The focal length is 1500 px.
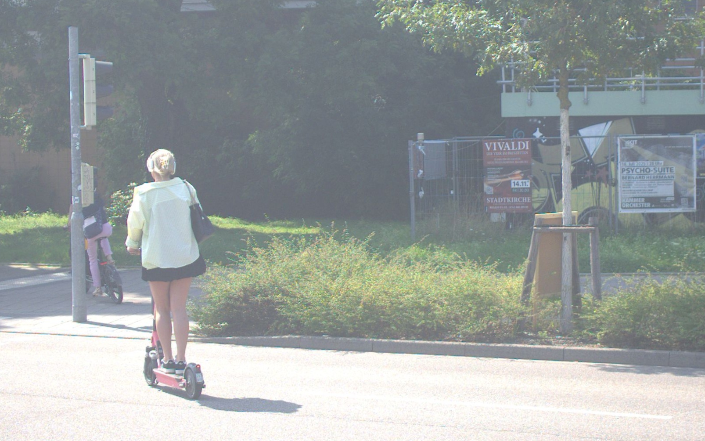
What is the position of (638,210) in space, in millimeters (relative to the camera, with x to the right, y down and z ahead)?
(4510, -156, 23763)

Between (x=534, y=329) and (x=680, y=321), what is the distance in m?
1.59

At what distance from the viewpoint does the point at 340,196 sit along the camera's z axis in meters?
37.4

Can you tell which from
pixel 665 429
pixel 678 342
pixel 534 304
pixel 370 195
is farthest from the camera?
pixel 370 195

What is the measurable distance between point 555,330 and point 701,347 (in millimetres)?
1646

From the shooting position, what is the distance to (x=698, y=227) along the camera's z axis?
24617 mm

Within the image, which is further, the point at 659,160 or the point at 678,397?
the point at 659,160

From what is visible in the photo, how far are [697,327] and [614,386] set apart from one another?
1.67 meters

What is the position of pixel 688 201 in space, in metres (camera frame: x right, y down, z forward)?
(5.29, -0.30, 23.66)

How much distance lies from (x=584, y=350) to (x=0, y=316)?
822cm

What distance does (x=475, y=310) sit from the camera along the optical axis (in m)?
14.9

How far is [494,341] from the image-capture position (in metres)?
14.9

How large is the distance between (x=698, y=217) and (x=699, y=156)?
4.58 ft

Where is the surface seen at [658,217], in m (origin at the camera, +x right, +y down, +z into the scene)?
(4.97, -0.06, 24.44)

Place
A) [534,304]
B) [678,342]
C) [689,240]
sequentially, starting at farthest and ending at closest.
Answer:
[689,240] → [534,304] → [678,342]

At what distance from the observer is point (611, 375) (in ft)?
43.2

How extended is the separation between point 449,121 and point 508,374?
66.4 ft

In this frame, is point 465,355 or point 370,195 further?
point 370,195

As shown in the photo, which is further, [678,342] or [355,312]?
[355,312]

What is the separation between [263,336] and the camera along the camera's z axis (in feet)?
52.8

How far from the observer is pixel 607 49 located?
14448 millimetres

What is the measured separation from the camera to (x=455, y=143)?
27906 mm

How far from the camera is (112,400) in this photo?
11.6m
